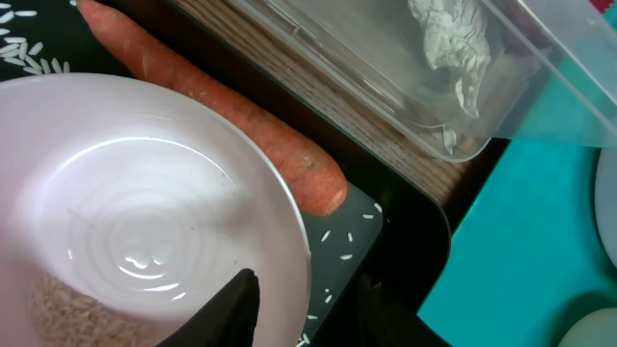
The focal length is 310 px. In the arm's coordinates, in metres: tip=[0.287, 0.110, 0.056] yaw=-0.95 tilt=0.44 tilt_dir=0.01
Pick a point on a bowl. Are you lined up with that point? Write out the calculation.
Bowl: pixel (148, 207)
Where the gripper would land: (274, 230)
Gap right in the image ≈ -0.053 m
Gap up in the image ≈ 0.016 m
Image right, in the arm's axes = (cos(yaw), sin(yaw)) = (cos(-0.95), sin(-0.95)) = (0.582, -0.813)
Image up, in the arm's axes = (-sin(yaw), cos(yaw)) = (0.813, 0.582)
Move = gap right · image right + gap up · image up = -0.053 · (0.582, -0.813) + 0.016 · (0.813, 0.582) = (-0.018, 0.052) m
New position = tip + move = (0.287, 0.110) + (-0.018, 0.052) = (0.269, 0.162) m
Distance to move = √((-0.018)² + 0.052²) = 0.055 m
Lined up (within 0.02 m)? 0.055 ≥ 0.02, so no
